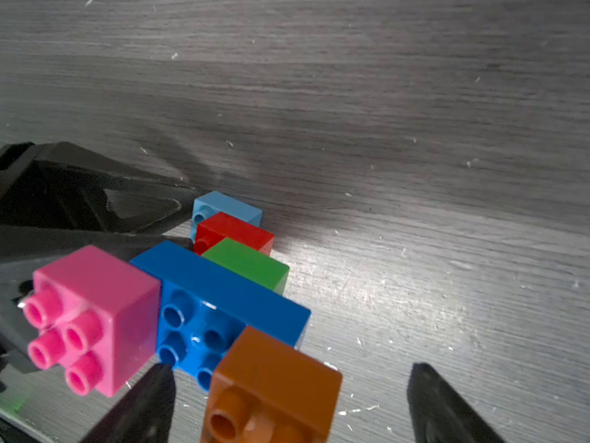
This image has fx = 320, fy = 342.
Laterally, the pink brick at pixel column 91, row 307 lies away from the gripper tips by 2.4 in left.
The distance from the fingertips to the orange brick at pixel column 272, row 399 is 0.7 in.
